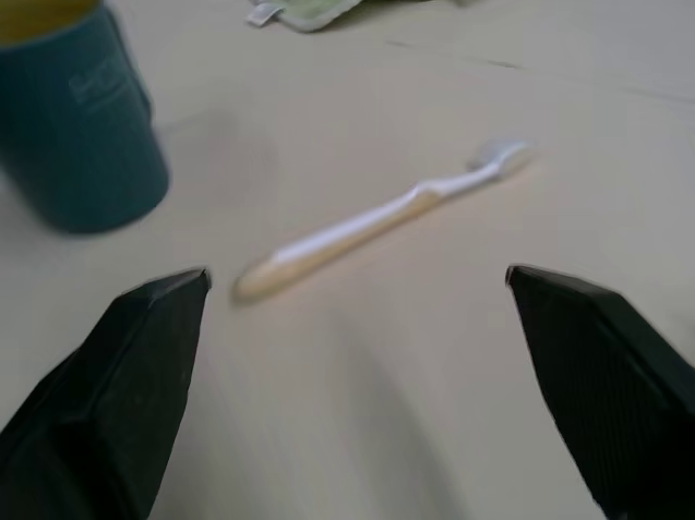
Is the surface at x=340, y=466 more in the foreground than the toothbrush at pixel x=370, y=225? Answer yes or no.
yes
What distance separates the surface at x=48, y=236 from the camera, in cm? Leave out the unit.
22.4
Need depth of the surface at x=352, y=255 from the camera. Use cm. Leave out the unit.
20.1
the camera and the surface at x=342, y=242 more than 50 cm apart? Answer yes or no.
no
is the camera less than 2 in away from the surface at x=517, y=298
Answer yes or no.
no
